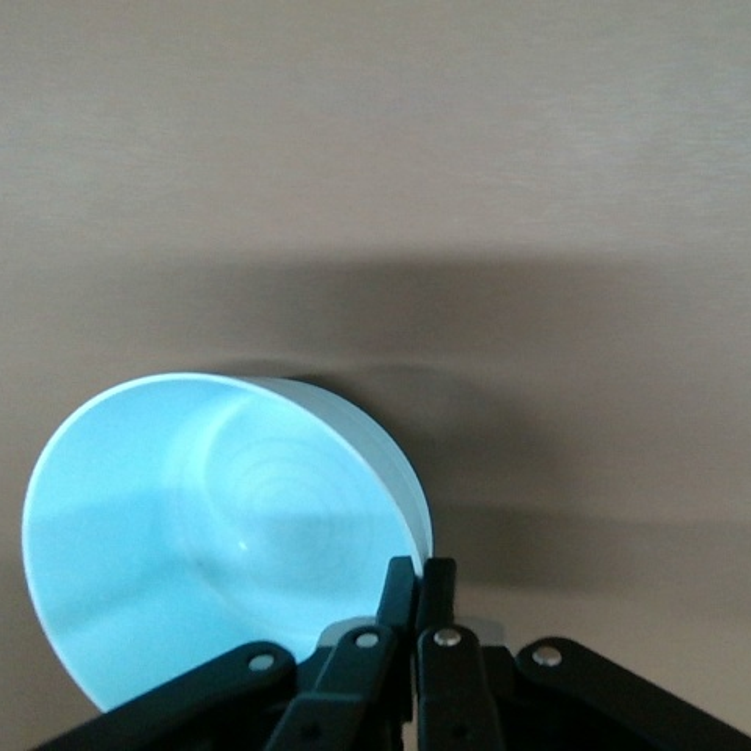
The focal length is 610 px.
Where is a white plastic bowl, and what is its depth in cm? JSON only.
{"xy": [212, 515], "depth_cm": 19.6}
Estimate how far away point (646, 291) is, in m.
0.166
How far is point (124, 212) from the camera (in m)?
0.182
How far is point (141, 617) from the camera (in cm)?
17.9
